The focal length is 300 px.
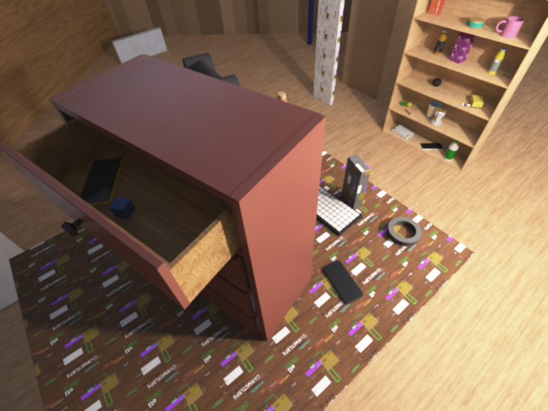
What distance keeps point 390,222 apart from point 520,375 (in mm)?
985

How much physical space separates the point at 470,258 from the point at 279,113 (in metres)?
1.676

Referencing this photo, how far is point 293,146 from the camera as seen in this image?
480mm

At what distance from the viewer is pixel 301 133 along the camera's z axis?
50.2cm

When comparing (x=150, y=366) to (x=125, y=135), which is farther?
(x=150, y=366)

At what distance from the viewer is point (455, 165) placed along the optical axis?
2.201 m

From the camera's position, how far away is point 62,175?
26.29 inches

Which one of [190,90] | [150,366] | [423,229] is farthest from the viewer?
[423,229]

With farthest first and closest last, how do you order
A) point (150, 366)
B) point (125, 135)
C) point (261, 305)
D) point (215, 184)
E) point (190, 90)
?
point (150, 366) > point (261, 305) > point (190, 90) > point (125, 135) > point (215, 184)

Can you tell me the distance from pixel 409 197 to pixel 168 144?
187.6 cm

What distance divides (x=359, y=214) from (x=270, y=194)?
73.0cm

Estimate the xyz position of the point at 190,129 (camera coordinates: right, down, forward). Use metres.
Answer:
(-0.145, -0.132, 0.526)

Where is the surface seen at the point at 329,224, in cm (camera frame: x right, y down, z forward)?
(20.1, 6.9, 111.1)

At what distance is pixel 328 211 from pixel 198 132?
2.382 feet

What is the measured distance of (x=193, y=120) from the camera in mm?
543

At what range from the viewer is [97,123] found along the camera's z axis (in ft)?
1.806

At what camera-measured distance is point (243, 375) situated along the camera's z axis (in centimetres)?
81.6

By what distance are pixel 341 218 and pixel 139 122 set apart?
2.564 feet

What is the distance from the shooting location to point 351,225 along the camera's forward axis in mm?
1111

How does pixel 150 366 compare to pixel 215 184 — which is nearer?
pixel 215 184

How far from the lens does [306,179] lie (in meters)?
0.583

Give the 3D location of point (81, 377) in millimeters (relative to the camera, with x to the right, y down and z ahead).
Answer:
(-524, 470, 831)

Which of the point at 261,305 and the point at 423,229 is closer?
the point at 261,305
